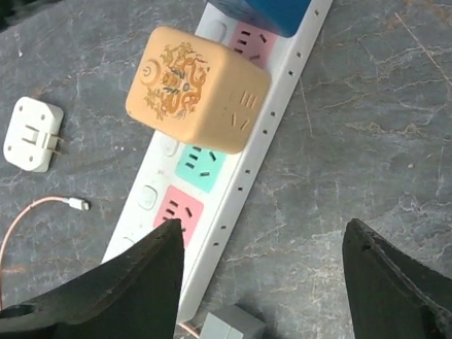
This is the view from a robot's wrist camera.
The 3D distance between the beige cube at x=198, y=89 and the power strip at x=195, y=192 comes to 0.088 metres.
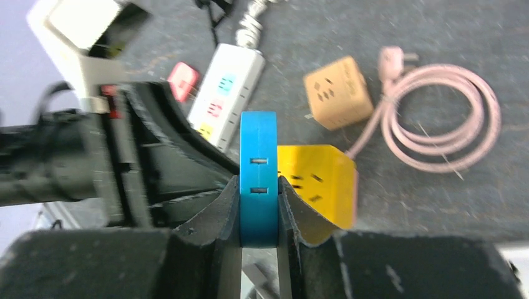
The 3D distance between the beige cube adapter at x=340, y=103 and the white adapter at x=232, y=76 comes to 0.187 metres.
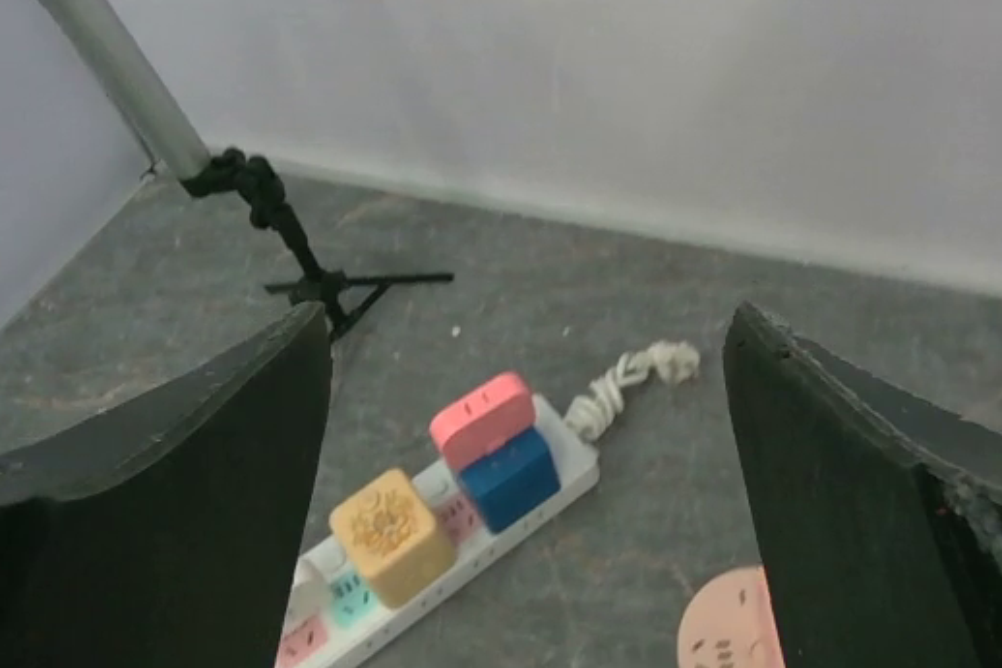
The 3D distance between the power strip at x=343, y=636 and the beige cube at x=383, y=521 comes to 0.084 metres.
